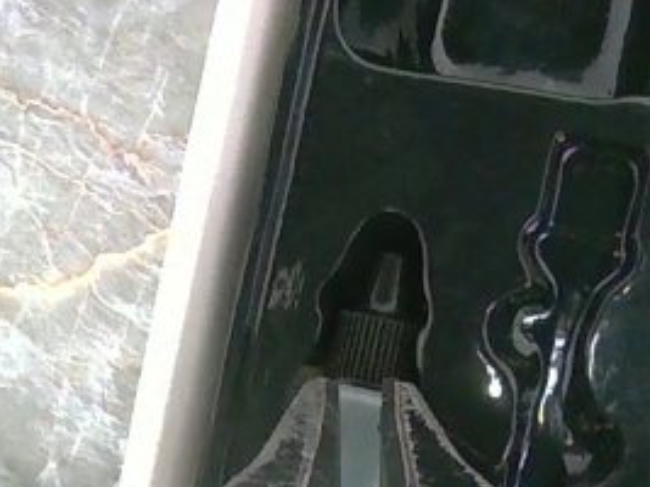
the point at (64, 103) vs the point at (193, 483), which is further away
The point at (64, 103).
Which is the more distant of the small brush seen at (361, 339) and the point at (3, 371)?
The point at (3, 371).
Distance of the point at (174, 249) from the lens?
Around 15.8 cm.
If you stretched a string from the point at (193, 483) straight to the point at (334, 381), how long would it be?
Around 3.1 cm.
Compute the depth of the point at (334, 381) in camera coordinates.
Around 15.2 cm.
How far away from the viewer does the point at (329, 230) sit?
Around 15.6 cm.
